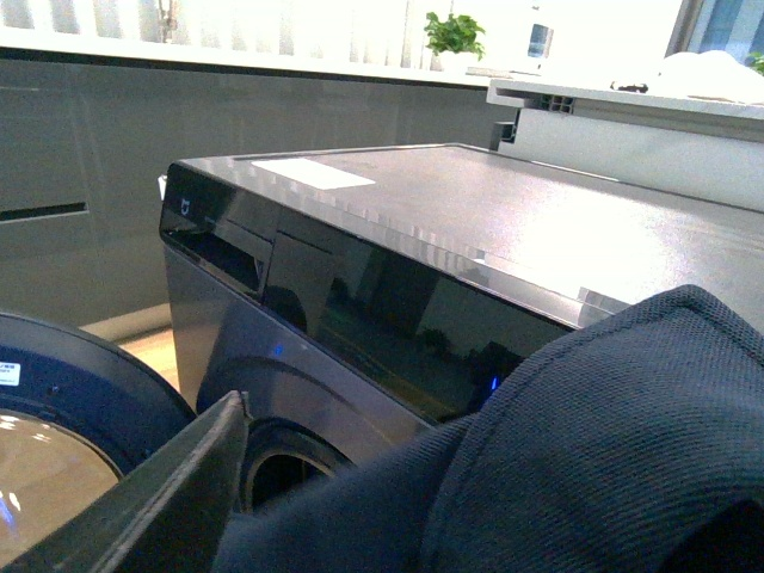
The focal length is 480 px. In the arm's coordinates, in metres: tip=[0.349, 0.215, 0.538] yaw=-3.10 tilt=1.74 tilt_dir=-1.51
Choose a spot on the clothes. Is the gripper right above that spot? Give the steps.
Clothes: at (597, 441)
Spot straight below the gripper: (395, 551)
Gap right in the image ~ 0.024 m
Gap up in the image ~ -0.028 m, after correcting for the viewing angle (in raw pixels, the point is above the landing spot)
Image right, in the arm's axes = (cos(yaw), sin(yaw)) = (cos(-3.10), sin(-3.10)) = (-0.999, -0.042)
Image up, in the arm's axes = (-sin(yaw), cos(yaw)) = (0.042, -0.999)
Move = gap right * image right + gap up * image up = 0.024 * (-0.999, -0.042) + (-0.028) * (0.042, -0.999) = (-0.025, 0.027) m
Target = tip + move = (0.349, 0.215) + (-0.025, 0.027) = (0.324, 0.242) m
Distance to move = sqrt((-0.025)**2 + 0.027**2) = 0.037 m
Lined up (within 0.02 m)? 0.037 >= 0.02, so no
